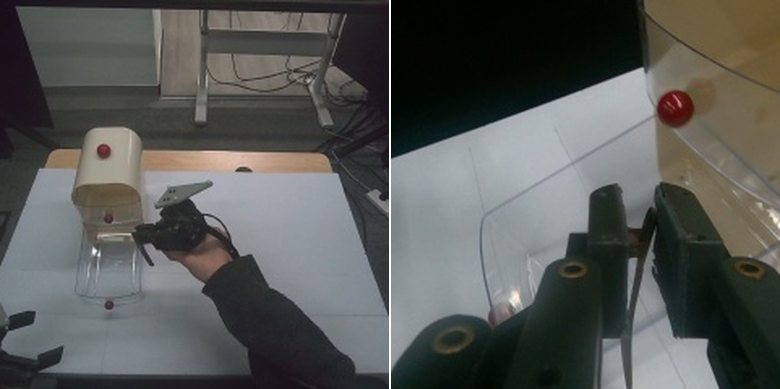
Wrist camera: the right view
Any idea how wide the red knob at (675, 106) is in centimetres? around 1.6 centimeters
